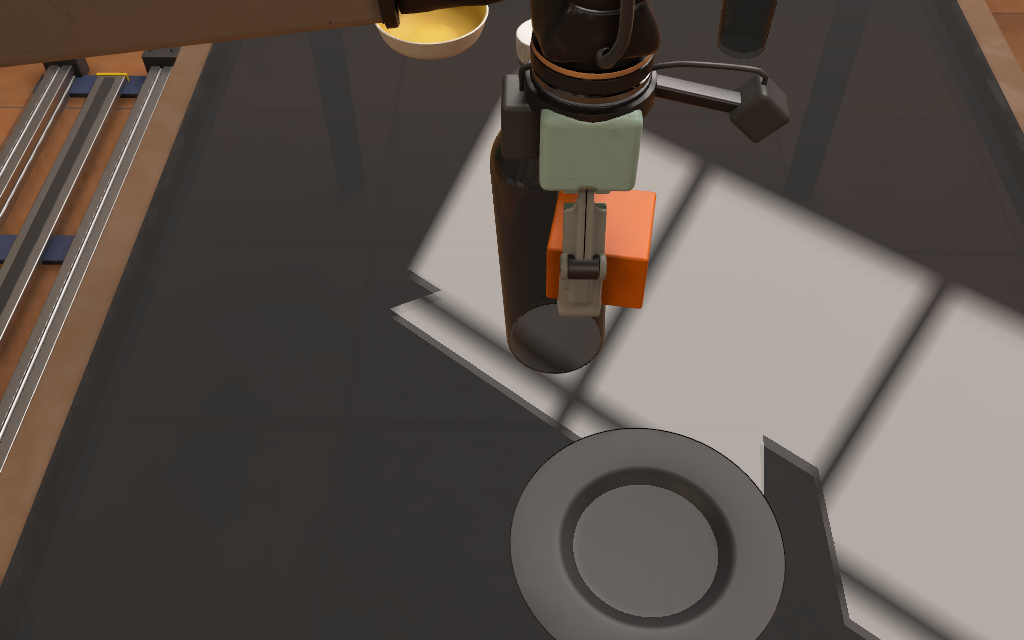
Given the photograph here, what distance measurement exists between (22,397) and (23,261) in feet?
0.963

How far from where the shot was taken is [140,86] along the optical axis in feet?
6.157

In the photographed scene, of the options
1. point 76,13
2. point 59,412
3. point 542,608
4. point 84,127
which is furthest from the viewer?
point 84,127

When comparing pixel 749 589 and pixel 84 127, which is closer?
pixel 749 589

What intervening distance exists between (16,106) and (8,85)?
77 millimetres

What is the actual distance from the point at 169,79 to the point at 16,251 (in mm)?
600

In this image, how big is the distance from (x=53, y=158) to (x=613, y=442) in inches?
54.76

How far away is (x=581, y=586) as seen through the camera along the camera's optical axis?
2.362 ft

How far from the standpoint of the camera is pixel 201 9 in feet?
1.366

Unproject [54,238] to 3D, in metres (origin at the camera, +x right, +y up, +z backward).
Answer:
(-0.766, 0.136, -1.607)

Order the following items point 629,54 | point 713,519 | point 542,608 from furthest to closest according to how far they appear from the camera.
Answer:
point 713,519, point 542,608, point 629,54

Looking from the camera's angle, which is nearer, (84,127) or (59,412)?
(59,412)

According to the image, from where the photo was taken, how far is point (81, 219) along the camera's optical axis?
1653 millimetres

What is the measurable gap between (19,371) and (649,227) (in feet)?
3.766

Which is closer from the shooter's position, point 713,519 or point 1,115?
point 713,519

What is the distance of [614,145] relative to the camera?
494 millimetres

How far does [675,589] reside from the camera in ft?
2.368

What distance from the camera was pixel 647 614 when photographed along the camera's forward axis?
0.709 m

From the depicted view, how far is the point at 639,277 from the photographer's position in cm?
57.0

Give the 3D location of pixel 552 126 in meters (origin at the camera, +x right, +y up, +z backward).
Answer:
(0.020, 0.098, -0.485)

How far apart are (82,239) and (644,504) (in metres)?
1.168

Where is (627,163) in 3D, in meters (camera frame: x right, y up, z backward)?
(0.060, 0.082, -0.503)

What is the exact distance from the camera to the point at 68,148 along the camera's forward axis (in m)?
1.734
